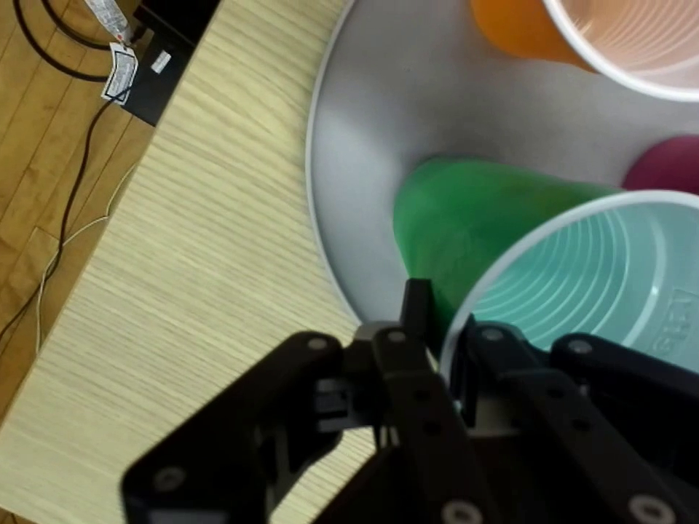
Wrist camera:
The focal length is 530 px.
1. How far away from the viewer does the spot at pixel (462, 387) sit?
0.136 m
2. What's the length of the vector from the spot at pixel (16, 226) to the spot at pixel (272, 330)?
0.918 m
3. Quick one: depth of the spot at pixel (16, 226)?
0.977 m
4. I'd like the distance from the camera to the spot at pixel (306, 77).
0.241 m
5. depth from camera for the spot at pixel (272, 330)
0.278 m
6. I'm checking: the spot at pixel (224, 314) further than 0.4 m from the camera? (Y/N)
N
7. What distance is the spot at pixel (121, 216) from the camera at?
0.256 m
